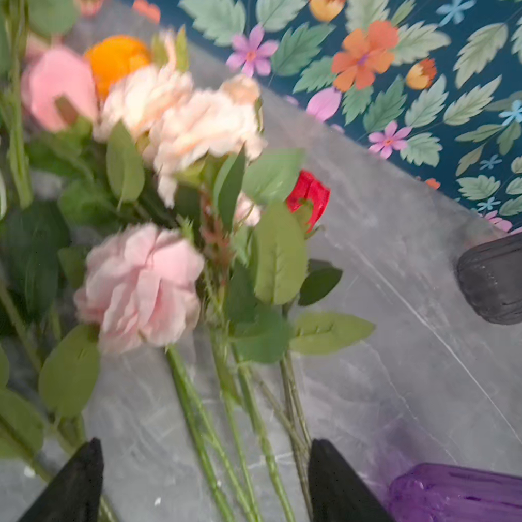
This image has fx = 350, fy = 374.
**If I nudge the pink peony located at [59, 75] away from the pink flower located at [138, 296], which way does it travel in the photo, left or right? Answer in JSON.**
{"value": "left"}

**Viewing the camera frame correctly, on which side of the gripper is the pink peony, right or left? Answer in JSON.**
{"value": "left"}

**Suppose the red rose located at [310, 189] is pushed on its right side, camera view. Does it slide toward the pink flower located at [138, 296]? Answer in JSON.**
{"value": "yes"}

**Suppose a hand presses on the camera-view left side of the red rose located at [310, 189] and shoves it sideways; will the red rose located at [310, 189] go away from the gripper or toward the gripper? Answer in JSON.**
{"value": "away from the gripper"}

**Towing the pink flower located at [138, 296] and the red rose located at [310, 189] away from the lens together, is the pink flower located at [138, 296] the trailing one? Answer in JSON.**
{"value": "yes"}

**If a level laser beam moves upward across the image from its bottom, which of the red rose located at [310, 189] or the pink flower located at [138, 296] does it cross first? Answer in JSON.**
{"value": "the pink flower"}

